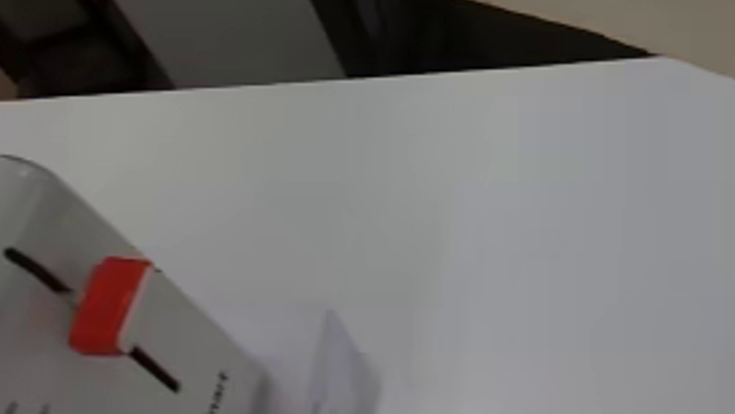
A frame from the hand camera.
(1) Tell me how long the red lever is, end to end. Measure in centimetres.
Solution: 3.5 cm
